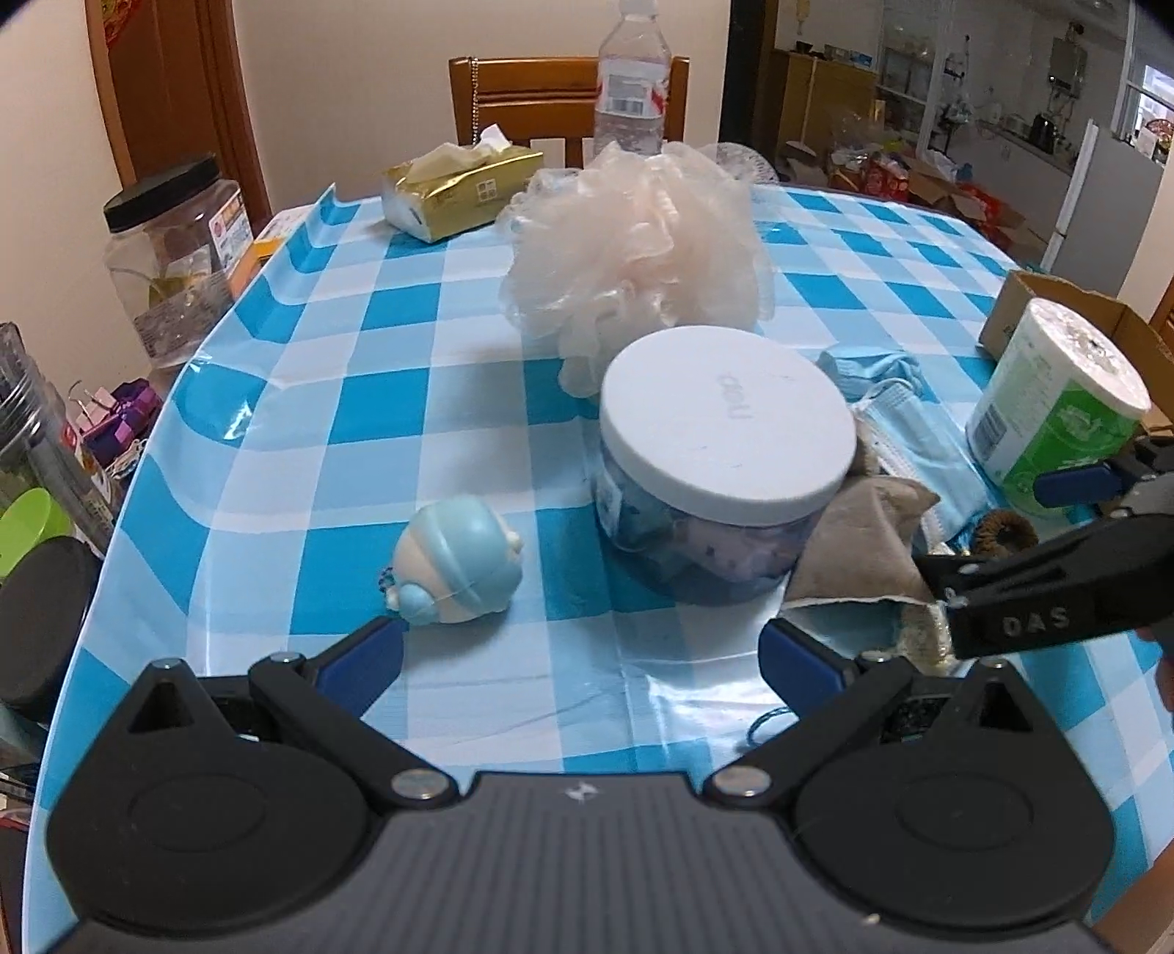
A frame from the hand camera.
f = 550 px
In terms of distance to the camera, between the gold tissue pack at (467,188) and the wooden chair at (529,96) the larger belongs to the wooden chair.
The breadth of the small round pale-blue squishy toy at (459,577) is about 0.048 m.
From the viewpoint of this photo, the small round pale-blue squishy toy at (459,577) is 0.182 m away.
